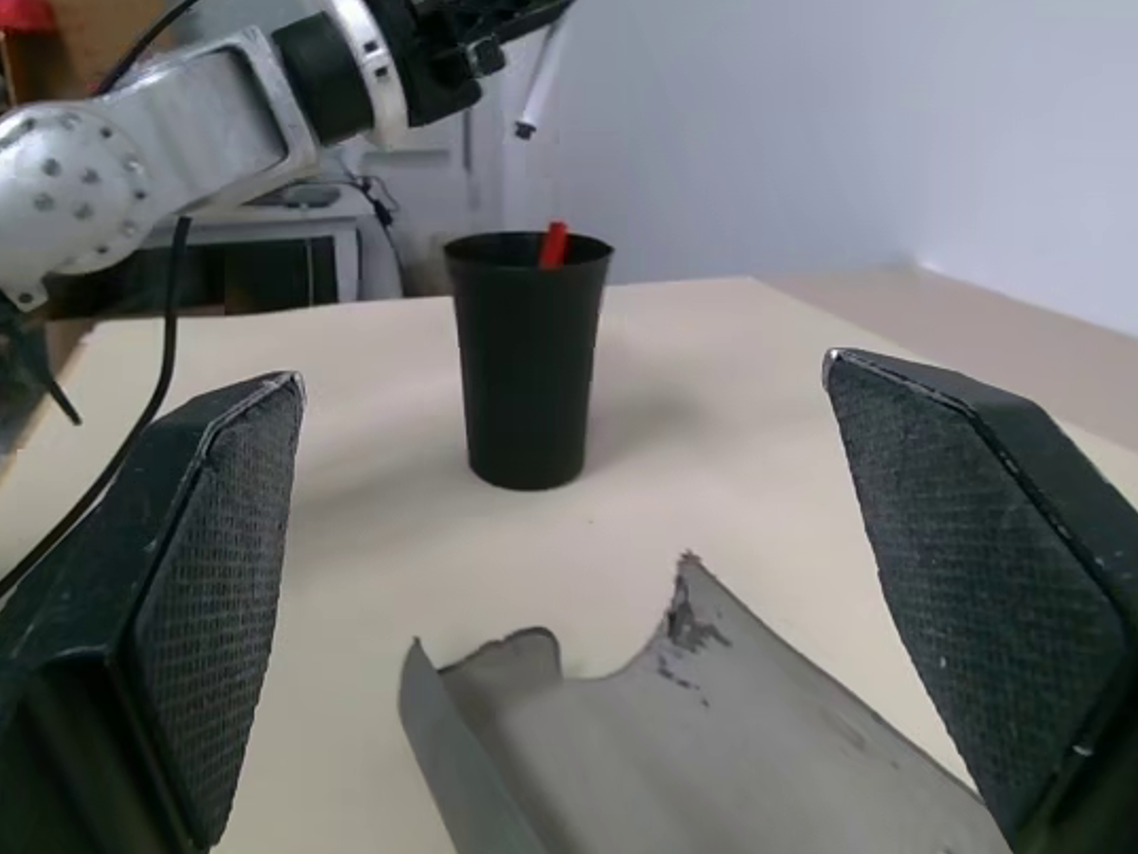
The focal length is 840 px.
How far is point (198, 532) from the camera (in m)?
0.067
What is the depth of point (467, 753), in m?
0.219
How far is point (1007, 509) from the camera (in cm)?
6.7
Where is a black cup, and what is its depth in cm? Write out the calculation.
Position in the image: (507, 359)
Endpoints: (460, 362), (592, 362)
Span in pixels = 592 - 460 = 132 px
Actual span ≈ 6.2 cm
Distance from the camera = focal length × actual span / span in pixels = 840 × 6.2 / 132 = 39.5 cm
